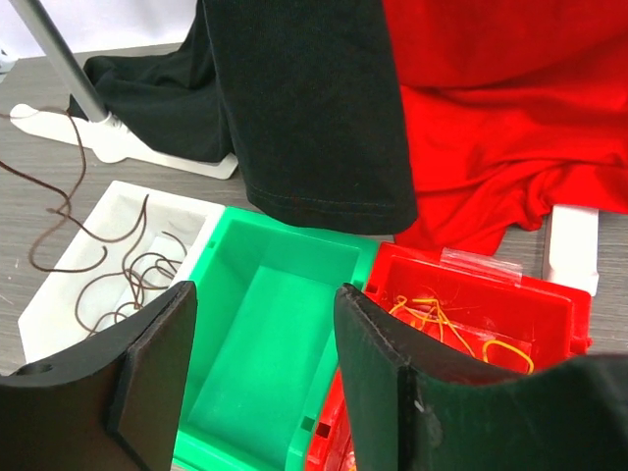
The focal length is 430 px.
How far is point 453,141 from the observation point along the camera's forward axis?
403 millimetres

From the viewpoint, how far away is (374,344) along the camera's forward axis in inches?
3.65

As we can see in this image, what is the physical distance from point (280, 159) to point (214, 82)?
1.005ft

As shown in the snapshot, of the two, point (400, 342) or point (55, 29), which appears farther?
point (55, 29)

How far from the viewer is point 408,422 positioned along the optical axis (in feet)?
0.232

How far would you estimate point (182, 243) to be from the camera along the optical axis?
1.312 feet

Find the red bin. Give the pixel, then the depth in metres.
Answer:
(547, 304), 0.256 metres

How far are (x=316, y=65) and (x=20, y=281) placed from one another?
0.428 meters

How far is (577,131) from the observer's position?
355 mm

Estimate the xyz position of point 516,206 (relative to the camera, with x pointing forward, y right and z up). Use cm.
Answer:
(35.0, 15.8, 2.3)

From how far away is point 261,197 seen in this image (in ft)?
0.710

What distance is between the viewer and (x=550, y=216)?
0.345 meters

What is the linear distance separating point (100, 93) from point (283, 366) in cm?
38.5

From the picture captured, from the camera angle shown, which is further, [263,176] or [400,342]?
[263,176]

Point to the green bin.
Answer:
(282, 285)

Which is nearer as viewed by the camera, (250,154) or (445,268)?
(250,154)

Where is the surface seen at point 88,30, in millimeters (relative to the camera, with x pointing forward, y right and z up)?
(620, -346, 316)

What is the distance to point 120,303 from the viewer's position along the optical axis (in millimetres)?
380

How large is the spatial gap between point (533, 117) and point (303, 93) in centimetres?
29.9
